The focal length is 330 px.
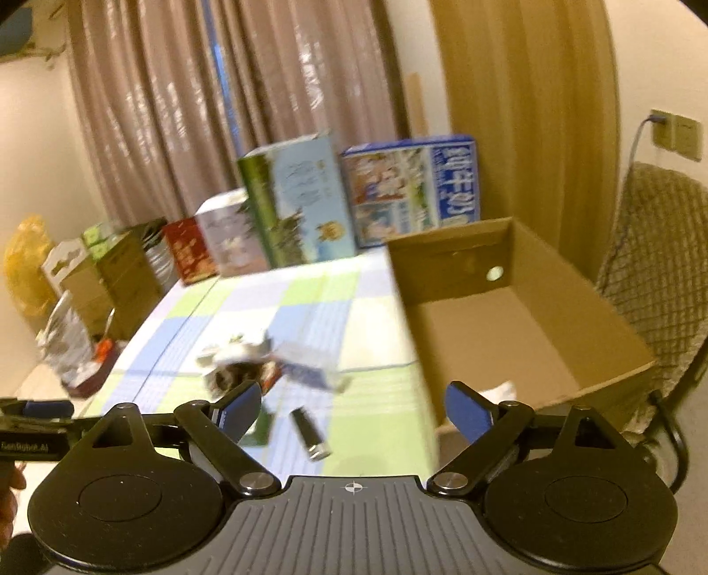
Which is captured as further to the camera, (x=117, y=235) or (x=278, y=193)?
(x=117, y=235)

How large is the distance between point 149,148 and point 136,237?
50.5 centimetres

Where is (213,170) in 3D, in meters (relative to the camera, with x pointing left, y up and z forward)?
(0.713, 0.696, 1.499)

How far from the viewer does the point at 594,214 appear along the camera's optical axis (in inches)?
28.84

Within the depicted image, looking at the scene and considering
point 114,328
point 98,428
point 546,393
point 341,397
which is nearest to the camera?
point 98,428

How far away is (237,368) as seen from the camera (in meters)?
0.444

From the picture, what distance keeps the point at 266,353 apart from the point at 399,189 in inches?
16.73

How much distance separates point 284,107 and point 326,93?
0.695 feet

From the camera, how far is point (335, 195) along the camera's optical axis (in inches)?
25.43

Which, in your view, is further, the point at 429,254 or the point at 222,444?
the point at 429,254

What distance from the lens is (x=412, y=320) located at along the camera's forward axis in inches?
20.20

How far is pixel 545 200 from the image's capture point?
28.53 inches

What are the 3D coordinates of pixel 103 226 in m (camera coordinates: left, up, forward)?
(1.177, 0.376, 1.217)

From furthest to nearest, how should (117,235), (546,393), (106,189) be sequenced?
(106,189) → (117,235) → (546,393)

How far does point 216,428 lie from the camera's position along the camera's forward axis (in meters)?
0.076

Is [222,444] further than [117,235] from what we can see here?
No

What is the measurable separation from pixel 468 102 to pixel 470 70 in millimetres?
80

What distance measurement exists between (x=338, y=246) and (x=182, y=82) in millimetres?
1378

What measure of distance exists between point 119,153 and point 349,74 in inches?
53.86

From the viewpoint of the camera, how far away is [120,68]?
3.614 ft

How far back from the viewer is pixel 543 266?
0.394 metres

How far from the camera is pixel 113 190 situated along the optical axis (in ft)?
5.118

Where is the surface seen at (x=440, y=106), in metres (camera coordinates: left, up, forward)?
(-0.216, 0.488, 0.685)
